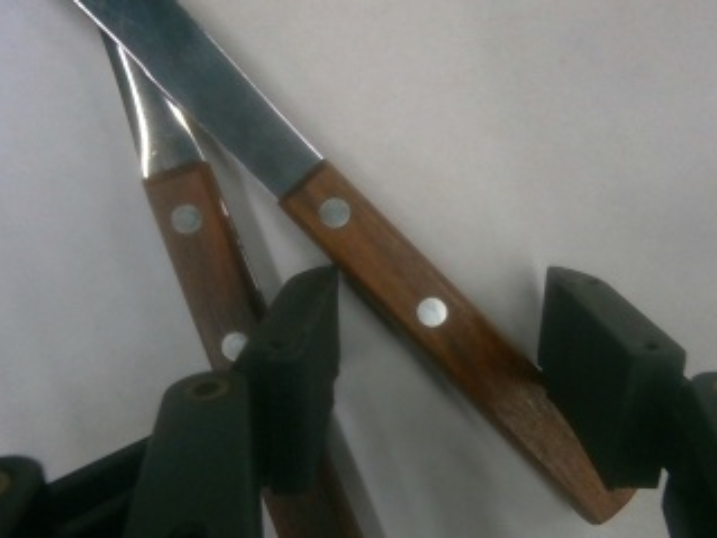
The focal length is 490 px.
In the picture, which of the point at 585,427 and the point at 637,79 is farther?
the point at 637,79

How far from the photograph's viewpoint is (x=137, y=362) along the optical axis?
0.11 metres

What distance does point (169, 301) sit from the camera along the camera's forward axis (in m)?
0.11

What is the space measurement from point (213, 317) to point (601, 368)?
65 mm

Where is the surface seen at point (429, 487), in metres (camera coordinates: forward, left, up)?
(0.112, -0.017, -0.051)

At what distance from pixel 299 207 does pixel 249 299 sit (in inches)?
0.94

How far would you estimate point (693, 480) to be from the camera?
5.7cm

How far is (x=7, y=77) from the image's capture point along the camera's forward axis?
0.350 feet

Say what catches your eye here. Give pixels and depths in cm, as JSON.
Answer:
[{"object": "knife", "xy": [370, 252], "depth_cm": 10.3}, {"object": "fork", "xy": [191, 238], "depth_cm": 8.9}]

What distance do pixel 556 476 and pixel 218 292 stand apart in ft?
0.25

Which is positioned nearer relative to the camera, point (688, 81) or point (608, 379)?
point (608, 379)

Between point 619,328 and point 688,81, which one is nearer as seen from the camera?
point 619,328

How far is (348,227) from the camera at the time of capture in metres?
0.10

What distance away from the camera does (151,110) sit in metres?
0.10

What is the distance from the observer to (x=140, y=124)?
0.11m

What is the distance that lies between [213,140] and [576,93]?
3.21 inches

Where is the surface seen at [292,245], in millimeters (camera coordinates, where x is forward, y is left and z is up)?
(109, 14, 5)

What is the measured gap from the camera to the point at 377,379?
0.363 ft
